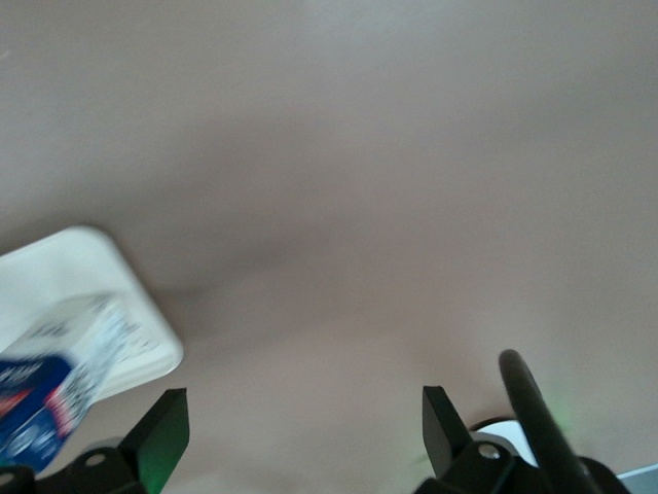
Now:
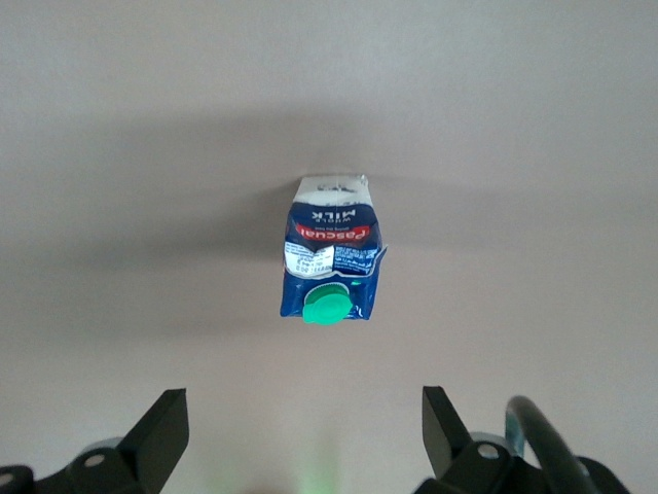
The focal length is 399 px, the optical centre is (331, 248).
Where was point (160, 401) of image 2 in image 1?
on the gripper
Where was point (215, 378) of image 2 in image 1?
[440, 298]
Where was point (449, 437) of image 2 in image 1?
on the gripper
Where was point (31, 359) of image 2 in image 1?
[258, 329]
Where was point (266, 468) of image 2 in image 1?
[496, 382]
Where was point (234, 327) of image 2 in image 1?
[456, 236]
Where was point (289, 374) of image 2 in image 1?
[513, 272]
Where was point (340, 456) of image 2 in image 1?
[569, 349]
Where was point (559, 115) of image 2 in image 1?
out of view
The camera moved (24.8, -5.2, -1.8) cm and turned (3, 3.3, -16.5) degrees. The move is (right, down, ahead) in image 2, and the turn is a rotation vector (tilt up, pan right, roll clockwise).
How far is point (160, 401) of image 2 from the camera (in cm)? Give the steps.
In image 1: it moves with the camera, so can't triangulate
Depth ≈ 13.7 cm
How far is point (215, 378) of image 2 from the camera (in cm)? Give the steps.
In image 1: (440, 298)
Lens distortion: small
Without the rotation = (440, 298) rotated by (-3, -3.3, 16.5) degrees = (395, 344)
Shift in x = 395 − 215 = 180 px
Pixels from centre = 395 − 331 = 64 px
Depth = (focal length × move right − pixels from centre × move ahead) / shift = (399 × 24.8 − 64 × (-1.8)) / 180 = (9895.2 − (-115.2)) / 180 = 10010.4 / 180 = 55.6 cm
